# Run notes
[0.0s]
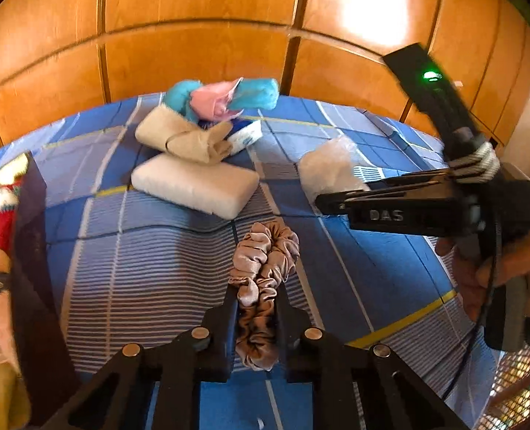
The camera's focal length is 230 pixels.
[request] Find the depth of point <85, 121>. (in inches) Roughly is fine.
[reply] About 11 inches.
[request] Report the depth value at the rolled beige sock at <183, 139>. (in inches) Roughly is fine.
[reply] The depth is 7 inches.
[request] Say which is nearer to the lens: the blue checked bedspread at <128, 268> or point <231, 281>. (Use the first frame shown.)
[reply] Point <231, 281> is the nearer one.
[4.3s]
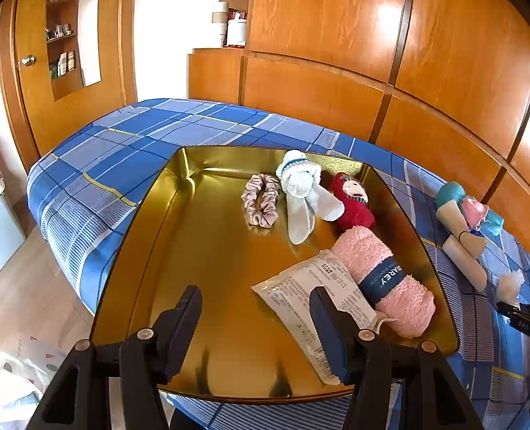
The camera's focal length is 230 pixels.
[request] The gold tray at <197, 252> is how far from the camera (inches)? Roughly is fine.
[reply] Looks like 9 inches.
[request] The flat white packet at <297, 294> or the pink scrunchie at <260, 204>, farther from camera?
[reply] The farther one is the pink scrunchie.
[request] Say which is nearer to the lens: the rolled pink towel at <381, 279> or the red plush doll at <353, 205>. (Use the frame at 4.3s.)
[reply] The rolled pink towel is nearer the lens.
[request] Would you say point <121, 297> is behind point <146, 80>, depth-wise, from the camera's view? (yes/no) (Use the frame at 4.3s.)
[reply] No
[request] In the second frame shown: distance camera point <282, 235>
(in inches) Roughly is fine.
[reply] Depth: 10 inches.
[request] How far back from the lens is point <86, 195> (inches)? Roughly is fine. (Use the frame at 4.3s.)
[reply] Roughly 10 inches from the viewpoint.
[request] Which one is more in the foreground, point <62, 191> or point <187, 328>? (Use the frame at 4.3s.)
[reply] The nearer one is point <187, 328>.
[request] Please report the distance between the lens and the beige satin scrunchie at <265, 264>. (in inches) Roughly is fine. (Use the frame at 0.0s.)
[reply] 5 inches from the camera.
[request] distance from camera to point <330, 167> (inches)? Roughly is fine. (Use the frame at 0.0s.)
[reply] It's about 7 inches away.
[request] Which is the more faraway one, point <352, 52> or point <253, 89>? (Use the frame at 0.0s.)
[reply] Point <352, 52>.
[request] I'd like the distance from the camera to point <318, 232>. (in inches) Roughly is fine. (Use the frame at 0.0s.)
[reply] The depth is 7 inches.
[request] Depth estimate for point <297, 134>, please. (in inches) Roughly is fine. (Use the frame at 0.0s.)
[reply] I'd estimate 12 inches.
